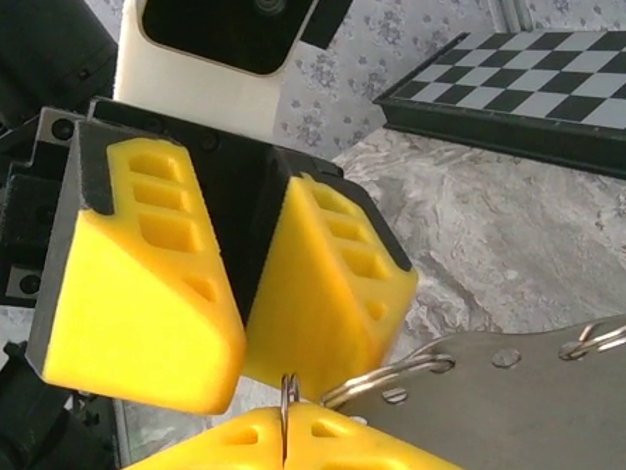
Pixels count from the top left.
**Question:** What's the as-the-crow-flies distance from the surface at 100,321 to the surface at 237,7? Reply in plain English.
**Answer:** A straight line from the surface at 100,321 to the surface at 237,7 would be 9.3 cm long.

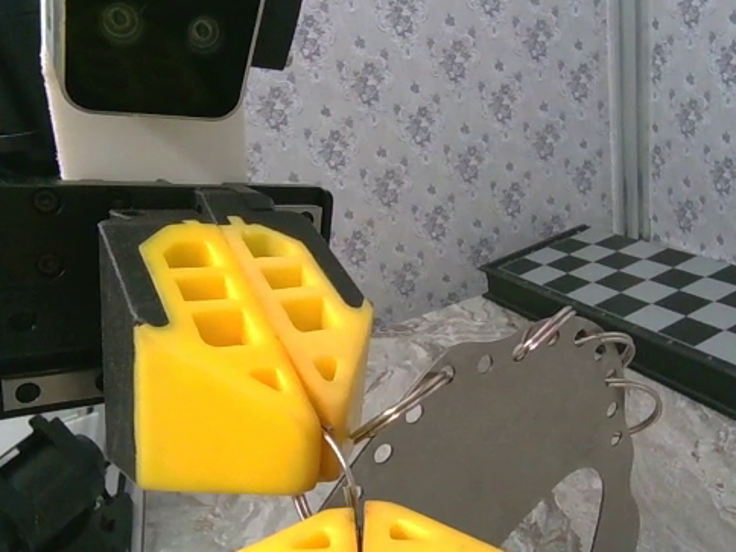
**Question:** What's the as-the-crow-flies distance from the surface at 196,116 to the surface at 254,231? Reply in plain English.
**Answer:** A straight line from the surface at 196,116 to the surface at 254,231 would be 3.6 cm long.

